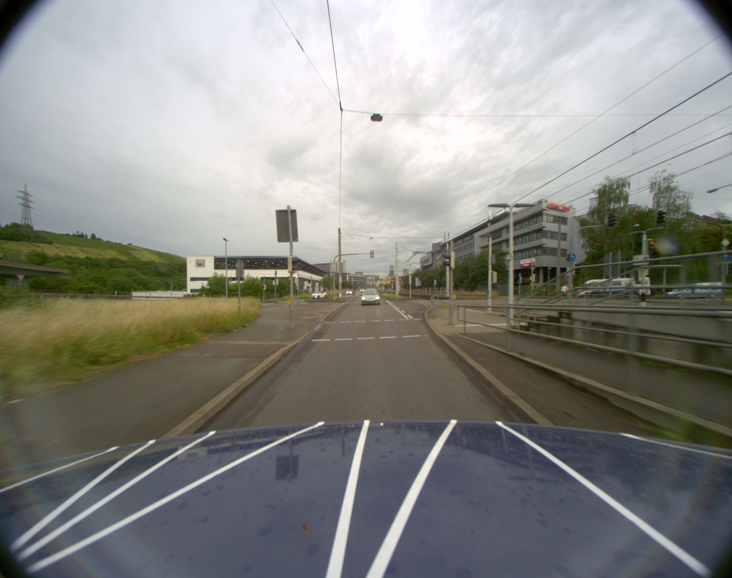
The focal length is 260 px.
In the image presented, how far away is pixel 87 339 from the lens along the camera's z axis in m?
5.51

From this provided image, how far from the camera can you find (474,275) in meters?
56.7

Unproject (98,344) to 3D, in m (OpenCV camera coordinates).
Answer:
(-5.66, 1.11, 5.41)

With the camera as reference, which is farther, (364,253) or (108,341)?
(364,253)

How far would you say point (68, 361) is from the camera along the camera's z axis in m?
4.43

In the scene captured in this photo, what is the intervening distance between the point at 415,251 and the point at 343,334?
34.5 meters

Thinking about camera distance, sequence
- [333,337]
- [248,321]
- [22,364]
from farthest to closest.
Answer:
1. [248,321]
2. [333,337]
3. [22,364]

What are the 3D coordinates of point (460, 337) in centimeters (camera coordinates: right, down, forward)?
(295, 143, 813)

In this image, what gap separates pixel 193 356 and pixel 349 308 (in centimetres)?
1528

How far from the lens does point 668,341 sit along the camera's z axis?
391cm

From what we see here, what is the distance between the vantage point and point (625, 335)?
14.9 ft

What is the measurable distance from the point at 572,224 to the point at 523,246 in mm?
10796

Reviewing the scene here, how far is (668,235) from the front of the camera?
119 ft

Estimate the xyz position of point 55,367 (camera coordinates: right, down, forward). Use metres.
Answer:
(-5.38, 1.31, 4.44)

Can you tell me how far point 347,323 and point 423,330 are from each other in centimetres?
414

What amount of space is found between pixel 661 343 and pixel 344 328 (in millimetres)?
8907

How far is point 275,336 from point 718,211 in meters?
73.0

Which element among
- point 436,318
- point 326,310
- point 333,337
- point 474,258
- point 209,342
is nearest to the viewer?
point 209,342

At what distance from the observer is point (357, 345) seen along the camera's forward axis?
7679mm

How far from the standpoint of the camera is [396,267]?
42.0 meters

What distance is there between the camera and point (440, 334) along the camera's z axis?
8.62 meters

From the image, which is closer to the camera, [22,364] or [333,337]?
[22,364]

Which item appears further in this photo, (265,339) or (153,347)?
(265,339)
